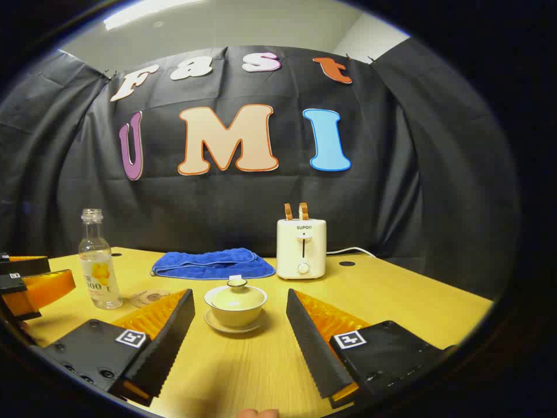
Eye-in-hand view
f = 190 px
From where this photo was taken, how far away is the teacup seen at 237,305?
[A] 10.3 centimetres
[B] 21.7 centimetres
B
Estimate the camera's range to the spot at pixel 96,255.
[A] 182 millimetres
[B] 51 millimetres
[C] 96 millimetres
A
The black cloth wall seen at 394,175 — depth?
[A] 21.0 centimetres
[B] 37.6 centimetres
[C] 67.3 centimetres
C
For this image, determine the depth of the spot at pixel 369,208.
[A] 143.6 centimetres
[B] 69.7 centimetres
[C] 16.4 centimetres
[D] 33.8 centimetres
B
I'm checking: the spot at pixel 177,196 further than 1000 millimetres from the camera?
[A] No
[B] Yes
A
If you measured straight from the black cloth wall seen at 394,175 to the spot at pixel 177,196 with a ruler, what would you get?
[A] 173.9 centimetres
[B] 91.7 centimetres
B
